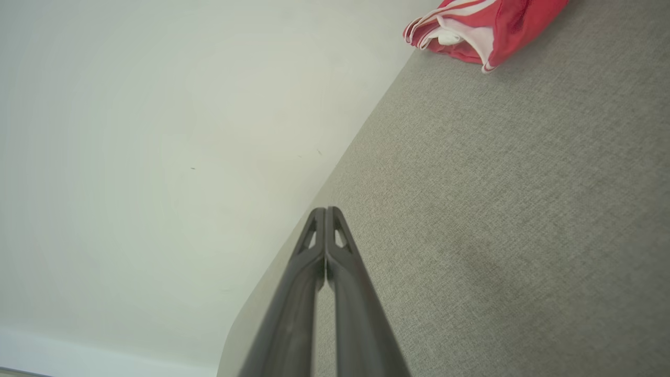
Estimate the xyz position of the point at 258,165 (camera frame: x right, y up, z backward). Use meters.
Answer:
(-0.183, 0.106, -0.625)

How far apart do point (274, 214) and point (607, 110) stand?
64.6cm

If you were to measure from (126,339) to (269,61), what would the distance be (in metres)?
1.05

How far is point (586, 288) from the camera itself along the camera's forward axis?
0.380 ft

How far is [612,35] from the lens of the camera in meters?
0.15

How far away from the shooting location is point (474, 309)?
6.12 inches

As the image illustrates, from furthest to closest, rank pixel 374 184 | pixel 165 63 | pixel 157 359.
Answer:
pixel 157 359
pixel 165 63
pixel 374 184

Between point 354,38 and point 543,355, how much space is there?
567mm

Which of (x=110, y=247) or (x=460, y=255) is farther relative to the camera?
(x=110, y=247)

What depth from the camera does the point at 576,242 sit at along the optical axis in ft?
0.41

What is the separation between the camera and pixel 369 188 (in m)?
0.33

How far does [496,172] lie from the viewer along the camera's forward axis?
180 mm

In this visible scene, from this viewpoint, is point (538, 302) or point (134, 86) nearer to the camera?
point (538, 302)

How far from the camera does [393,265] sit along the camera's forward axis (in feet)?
0.74

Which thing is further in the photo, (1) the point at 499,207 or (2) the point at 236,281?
(2) the point at 236,281

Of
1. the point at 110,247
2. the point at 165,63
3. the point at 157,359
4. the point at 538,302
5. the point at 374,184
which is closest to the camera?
the point at 538,302

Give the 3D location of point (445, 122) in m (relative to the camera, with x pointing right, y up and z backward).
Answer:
(0.110, 0.086, -0.253)

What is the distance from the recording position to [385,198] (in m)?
0.29

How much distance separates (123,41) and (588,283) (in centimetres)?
71.7

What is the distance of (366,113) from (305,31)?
0.20m

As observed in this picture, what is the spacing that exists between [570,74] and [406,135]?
0.539ft

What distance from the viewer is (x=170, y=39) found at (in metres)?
0.48

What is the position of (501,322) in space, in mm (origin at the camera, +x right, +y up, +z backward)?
(94, -64, -141)
